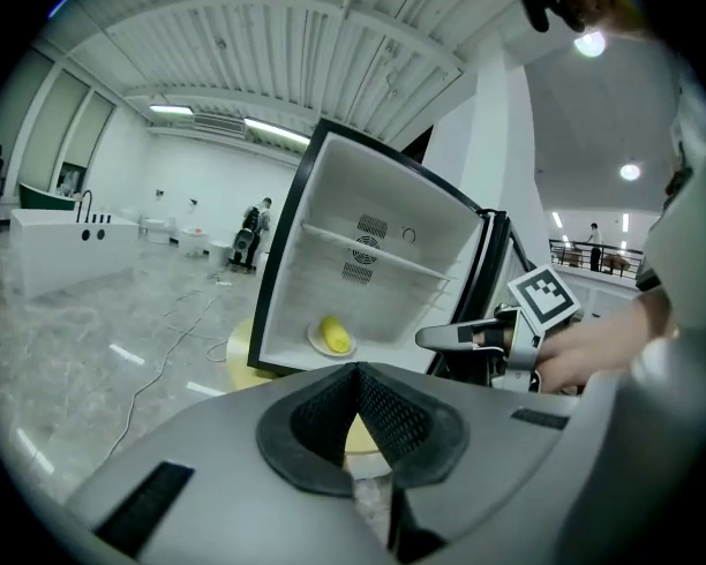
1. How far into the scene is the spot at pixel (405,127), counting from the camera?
I'd say 5.8 feet.
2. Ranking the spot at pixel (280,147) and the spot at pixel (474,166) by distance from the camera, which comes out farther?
It's the spot at pixel (280,147).
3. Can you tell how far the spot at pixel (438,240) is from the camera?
It's roughly 1.6 feet from the lens.
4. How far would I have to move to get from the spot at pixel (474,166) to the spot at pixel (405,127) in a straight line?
Roughly 6.2 feet.
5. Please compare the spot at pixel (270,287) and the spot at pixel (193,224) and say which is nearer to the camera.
It's the spot at pixel (270,287).
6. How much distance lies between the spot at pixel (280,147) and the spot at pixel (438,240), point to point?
Close to 13.9 feet.
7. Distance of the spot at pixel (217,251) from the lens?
Approximately 9.2 feet.
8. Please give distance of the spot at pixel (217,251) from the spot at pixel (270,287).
They're about 11.7 feet apart.
